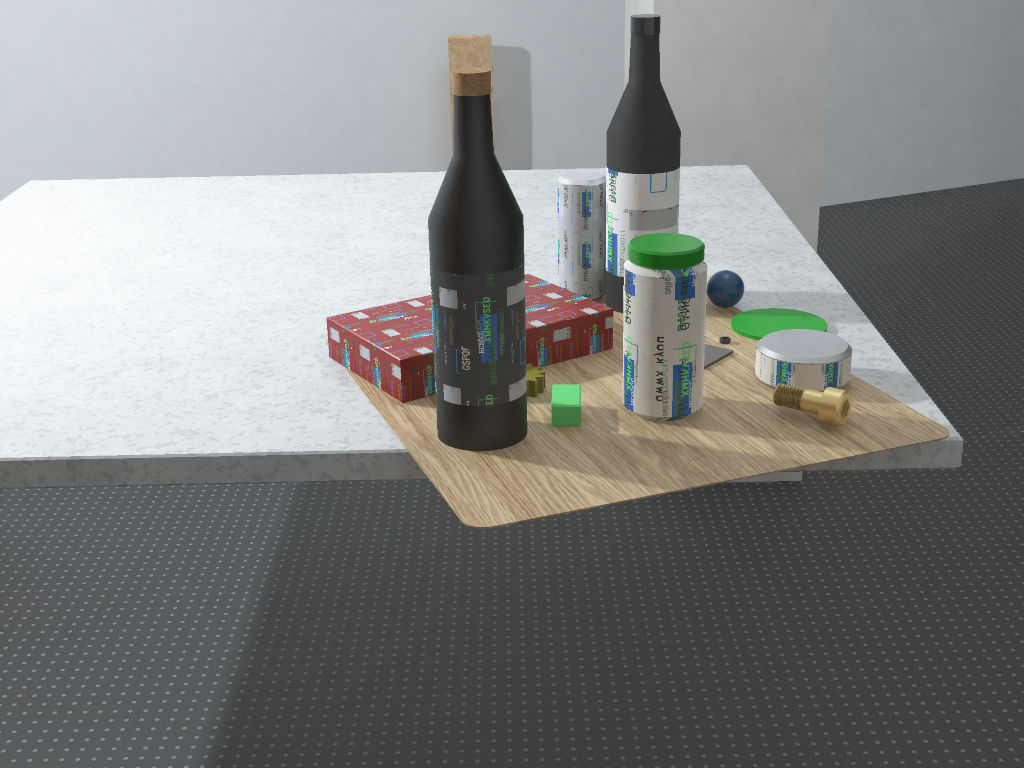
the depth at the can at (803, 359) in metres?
1.18m

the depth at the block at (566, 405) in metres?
1.13m

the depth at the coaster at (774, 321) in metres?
1.37m

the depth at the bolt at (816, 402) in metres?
1.13m

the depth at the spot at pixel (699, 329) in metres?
1.12m

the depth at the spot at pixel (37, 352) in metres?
1.34m

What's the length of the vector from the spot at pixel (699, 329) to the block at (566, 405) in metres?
0.13m

